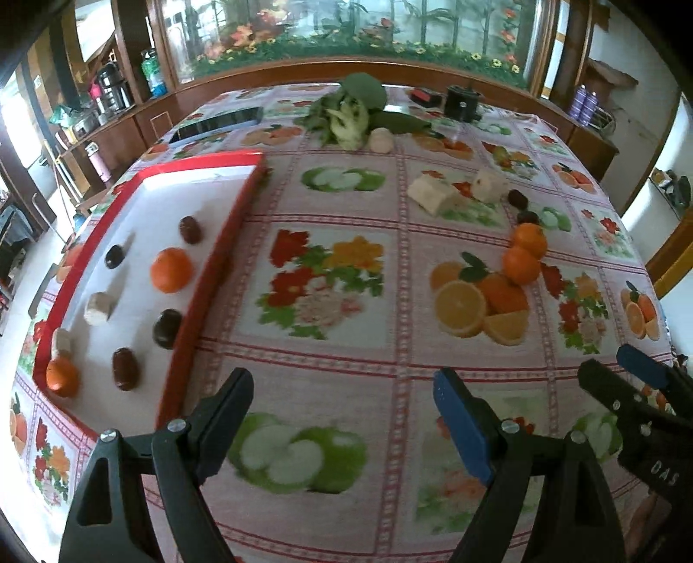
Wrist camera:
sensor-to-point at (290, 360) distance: 16.3 cm
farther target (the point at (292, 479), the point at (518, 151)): the point at (518, 151)
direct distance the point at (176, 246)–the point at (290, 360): 15.9 cm
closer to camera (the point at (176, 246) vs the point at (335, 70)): the point at (176, 246)
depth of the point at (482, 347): 16.5 cm
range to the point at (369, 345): 16.7 cm
